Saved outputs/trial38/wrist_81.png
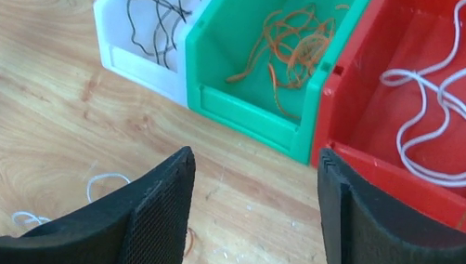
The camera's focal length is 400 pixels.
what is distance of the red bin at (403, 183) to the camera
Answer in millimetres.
246 mm.
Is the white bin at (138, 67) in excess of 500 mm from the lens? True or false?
False.
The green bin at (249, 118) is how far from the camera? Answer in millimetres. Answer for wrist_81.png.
309 mm.
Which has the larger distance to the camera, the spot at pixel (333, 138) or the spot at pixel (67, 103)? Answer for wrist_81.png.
The spot at pixel (67, 103).
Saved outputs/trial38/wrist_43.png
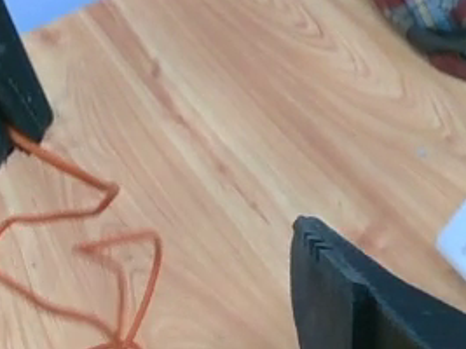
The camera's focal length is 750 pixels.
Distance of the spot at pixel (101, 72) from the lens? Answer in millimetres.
562 mm.
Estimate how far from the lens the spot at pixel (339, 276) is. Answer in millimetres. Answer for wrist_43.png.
112 mm.
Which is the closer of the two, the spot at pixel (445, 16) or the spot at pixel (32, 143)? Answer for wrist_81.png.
The spot at pixel (445, 16).
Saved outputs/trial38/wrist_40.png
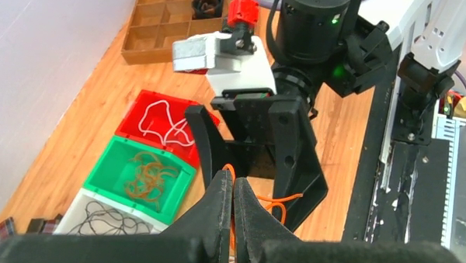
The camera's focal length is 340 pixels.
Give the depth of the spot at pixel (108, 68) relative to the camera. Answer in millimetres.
900 mm.
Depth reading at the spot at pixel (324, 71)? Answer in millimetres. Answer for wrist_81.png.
257 mm.
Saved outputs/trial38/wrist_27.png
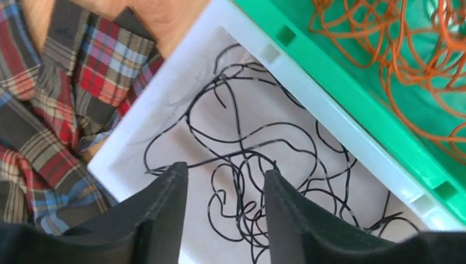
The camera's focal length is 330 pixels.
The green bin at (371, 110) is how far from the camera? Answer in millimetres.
132 mm.
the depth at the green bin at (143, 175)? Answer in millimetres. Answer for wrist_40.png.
704 mm.
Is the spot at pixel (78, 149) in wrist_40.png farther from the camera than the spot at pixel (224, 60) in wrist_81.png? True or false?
True.
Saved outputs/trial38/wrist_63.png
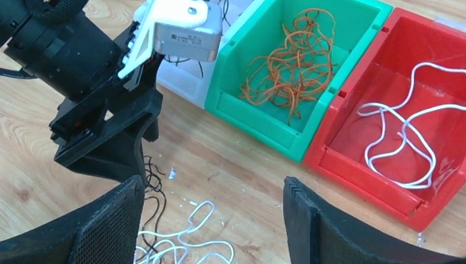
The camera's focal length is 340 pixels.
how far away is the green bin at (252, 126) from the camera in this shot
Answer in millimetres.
354 mm.
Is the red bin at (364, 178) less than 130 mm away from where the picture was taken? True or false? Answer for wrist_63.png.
False.
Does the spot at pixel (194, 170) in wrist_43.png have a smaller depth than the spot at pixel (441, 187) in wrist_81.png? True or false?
False.
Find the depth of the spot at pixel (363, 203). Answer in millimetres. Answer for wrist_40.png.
610 mm.
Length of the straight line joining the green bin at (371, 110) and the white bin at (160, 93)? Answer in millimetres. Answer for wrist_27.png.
96 mm.
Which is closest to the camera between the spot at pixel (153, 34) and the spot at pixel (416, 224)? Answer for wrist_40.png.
The spot at pixel (416, 224).
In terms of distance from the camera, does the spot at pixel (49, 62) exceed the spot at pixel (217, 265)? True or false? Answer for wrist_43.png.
True.
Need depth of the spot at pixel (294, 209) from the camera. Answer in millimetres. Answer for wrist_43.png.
459 mm.
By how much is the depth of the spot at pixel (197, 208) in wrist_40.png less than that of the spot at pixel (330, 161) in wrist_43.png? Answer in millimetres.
378 mm.
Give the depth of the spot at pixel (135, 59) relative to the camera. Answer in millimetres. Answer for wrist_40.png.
874 mm.
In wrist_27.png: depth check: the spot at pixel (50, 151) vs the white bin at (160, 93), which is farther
The spot at pixel (50, 151).
